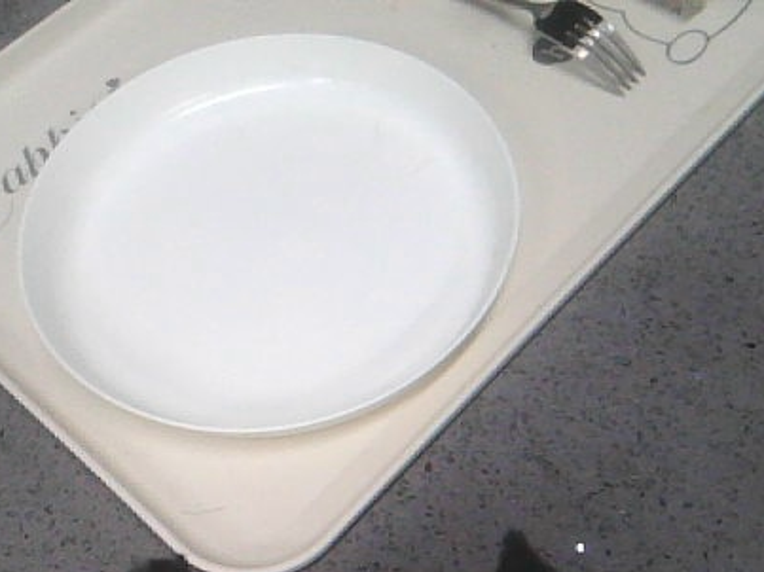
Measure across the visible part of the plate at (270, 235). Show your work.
Physical span: about 18.4 cm
Edges: (21, 233), (516, 233)
Apparent span = 516 - 21 = 495 px
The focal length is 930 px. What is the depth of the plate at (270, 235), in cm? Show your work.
Depth = focal length * physical span / apparent span = 930 * 18.4 / 495 = 34.6 cm
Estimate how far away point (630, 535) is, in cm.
29.1
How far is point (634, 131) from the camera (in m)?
0.367
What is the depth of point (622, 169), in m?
0.359
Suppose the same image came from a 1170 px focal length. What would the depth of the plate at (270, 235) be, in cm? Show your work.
Depth = focal length * physical span / apparent span = 1170 * 18.4 / 495 = 43.5 cm
